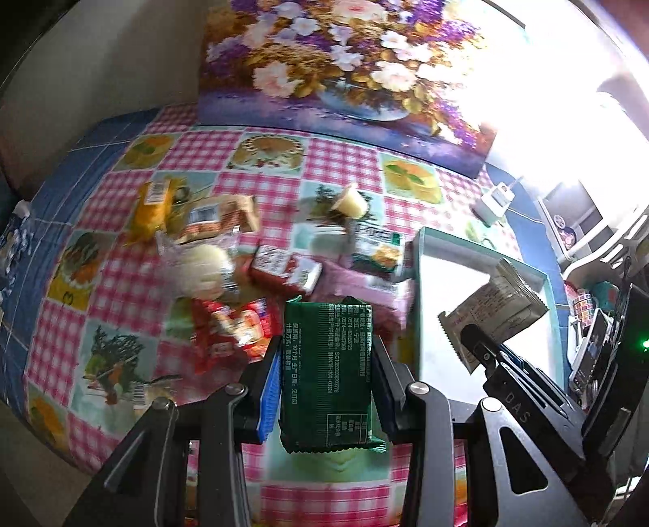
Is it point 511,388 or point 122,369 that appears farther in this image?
point 122,369

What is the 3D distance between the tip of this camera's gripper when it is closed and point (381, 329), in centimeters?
12.7

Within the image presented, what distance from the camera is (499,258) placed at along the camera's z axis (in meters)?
0.309

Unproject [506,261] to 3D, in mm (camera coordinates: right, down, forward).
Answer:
(154, -14, 169)

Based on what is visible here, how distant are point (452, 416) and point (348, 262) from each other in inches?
8.49

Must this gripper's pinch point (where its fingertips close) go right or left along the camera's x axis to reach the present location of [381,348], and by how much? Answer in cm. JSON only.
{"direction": "right", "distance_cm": 2.5}

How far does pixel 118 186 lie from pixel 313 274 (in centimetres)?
36.0

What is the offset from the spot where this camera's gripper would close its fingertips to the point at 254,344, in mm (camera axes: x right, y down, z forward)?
(-57, 20, 65)

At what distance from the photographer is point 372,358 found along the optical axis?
3.99 inches

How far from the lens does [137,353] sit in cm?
19.6

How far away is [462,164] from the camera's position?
41.1 cm

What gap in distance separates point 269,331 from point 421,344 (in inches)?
5.71

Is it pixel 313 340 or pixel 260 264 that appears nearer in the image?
pixel 313 340

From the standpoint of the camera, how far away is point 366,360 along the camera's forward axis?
10.2 cm

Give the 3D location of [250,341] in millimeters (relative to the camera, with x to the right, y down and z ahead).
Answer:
(-60, 52, 194)

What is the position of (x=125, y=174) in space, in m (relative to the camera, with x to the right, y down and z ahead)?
(-0.339, -0.179, 0.297)

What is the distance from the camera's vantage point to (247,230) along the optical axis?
0.256 meters

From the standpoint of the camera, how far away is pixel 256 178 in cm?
32.3

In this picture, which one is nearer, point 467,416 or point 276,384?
point 467,416

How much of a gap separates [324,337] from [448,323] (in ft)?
0.463

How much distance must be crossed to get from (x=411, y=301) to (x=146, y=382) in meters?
0.288

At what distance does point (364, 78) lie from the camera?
1.026ft

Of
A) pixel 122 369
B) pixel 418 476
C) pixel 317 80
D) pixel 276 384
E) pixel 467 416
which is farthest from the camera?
pixel 317 80

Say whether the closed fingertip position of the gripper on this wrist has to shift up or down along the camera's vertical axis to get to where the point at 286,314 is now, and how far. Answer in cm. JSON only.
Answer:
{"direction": "up", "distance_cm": 1.9}

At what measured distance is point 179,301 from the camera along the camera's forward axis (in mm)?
230

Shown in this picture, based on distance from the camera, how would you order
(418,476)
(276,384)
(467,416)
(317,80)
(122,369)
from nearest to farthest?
(418,476)
(467,416)
(276,384)
(122,369)
(317,80)

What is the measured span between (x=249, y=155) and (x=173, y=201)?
0.139 m
